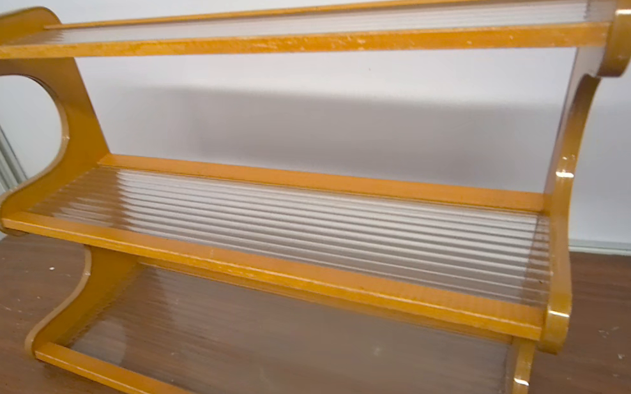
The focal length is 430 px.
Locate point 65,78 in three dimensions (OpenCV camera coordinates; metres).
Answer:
(-0.258, -0.111, 0.444)

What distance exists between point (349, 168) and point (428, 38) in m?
0.37

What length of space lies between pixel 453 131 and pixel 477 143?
3.1 centimetres

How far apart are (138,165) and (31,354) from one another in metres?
0.23

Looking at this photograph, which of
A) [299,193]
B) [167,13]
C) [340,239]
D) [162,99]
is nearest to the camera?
[340,239]

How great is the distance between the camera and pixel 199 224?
37.2cm

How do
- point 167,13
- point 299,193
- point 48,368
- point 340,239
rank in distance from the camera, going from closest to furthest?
point 340,239, point 299,193, point 48,368, point 167,13

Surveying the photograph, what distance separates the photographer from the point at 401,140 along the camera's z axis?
0.56 metres

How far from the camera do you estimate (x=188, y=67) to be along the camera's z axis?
0.60m

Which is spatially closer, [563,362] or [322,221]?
[322,221]

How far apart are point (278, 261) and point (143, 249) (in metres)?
0.12

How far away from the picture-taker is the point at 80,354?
1.423ft

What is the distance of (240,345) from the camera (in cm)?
46.1

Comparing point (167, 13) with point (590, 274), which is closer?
point (590, 274)

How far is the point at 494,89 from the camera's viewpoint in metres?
0.51

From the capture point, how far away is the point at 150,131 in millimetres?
662

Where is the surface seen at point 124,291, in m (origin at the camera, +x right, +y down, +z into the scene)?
(-0.259, 0.121, 0.553)

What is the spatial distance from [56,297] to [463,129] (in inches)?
22.44

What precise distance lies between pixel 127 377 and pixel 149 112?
1.227ft

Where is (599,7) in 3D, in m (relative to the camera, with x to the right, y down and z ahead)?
(0.134, -0.082, 0.227)

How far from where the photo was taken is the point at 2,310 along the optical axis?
548 millimetres

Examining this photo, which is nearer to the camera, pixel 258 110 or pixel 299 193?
pixel 299 193

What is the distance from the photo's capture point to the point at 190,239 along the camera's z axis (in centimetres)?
35.3
